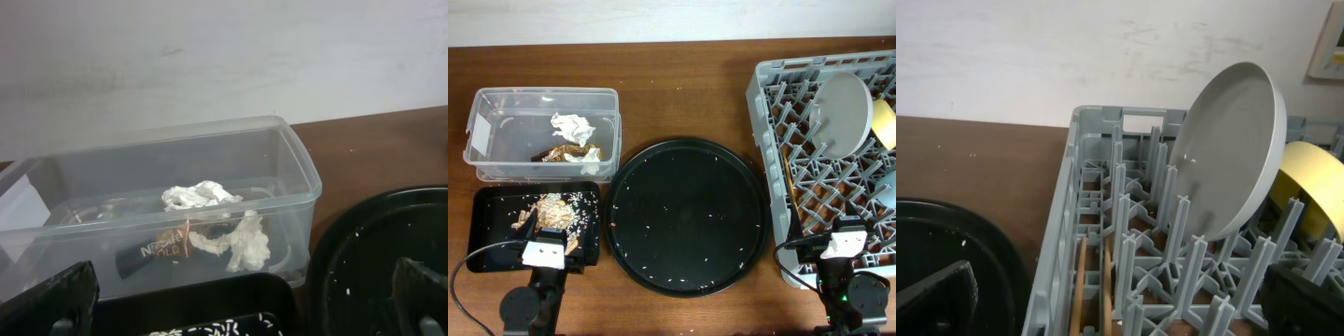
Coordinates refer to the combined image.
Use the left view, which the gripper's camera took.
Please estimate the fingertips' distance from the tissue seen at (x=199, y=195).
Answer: 29.7 cm.
